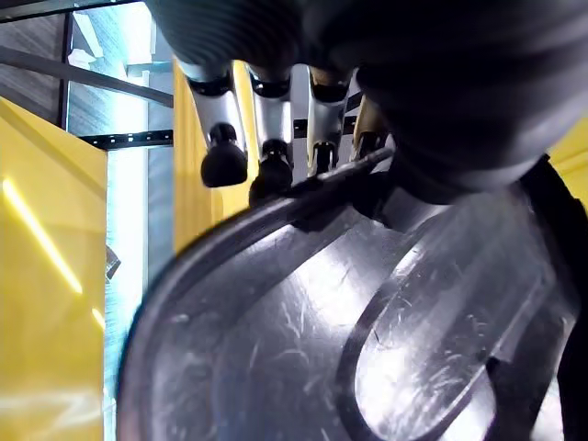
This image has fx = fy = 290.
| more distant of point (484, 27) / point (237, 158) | Point (237, 158). |
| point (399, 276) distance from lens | 143 mm. |
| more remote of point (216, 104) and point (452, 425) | Point (452, 425). |
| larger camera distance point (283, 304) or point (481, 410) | Point (481, 410). |
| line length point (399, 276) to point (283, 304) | 64 mm. |
